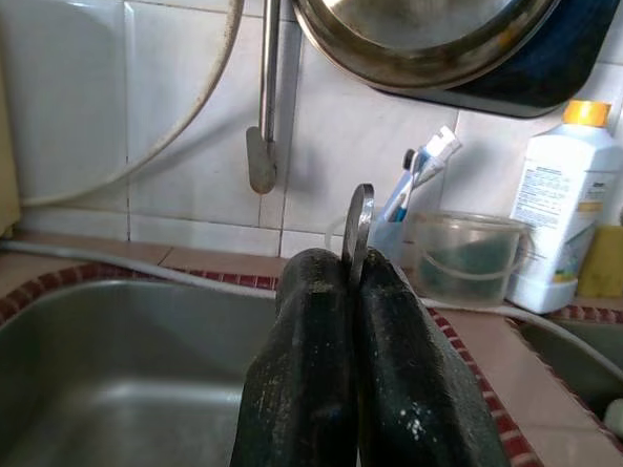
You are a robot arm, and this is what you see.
Query: what is distance of pixel x=292, y=359 to the camera
(in centimetres) Use a full sentence.
Result: Measured from the camera, pixel x=292, y=359 is 6.1cm away.
Query: Depth to pixel x=180, y=312, please. (in centimetres) Use a full sentence.
Result: From the look of it, pixel x=180, y=312 is 46.9cm from the camera.
Query: Find the depth of pixel x=142, y=363. (in centimetres) Use a full sentence.
Result: The distance between the lens and pixel x=142, y=363 is 48.1cm.
Query: Depth ordering question: pixel x=443, y=361 in front of pixel x=490, y=374 relative to the camera?
Result: yes
Query: Checking: how far is pixel x=47, y=447 from my camera right now, in centimetres? Use a full sentence.
Result: The distance from the camera to pixel x=47, y=447 is 40.3cm.
Query: distance camera pixel x=506, y=238
(in centimetres) Use a full sentence.
Result: The depth at pixel x=506, y=238 is 43.2cm.
